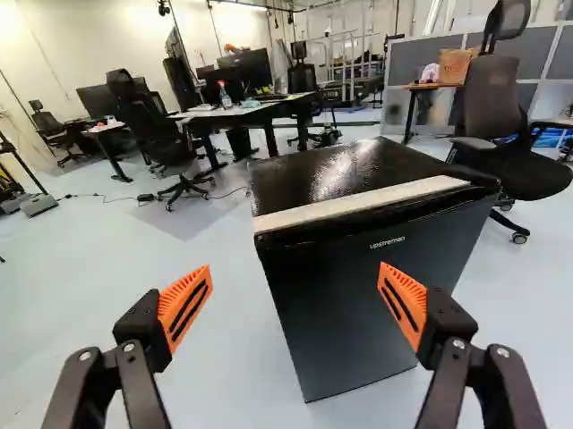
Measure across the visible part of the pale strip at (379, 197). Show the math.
Physical size ≈ 42.1 cm
Edges: (255, 225), (462, 179)
Apparent size = √((462 − 255)² + (225 − 179)²) = 212 px
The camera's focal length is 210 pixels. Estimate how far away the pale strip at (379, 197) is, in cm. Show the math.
Distance from the camera = focal length × physical size / apparent size = 210 × 42.1 / 212 = 41.7 cm
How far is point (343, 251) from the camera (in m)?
0.389
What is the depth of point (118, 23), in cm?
446.7
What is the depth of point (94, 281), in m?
1.546
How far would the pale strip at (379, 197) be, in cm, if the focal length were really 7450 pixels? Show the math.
Distance from the camera = focal length × physical size / apparent size = 7450 × 42.1 / 212 = 1479.5 cm
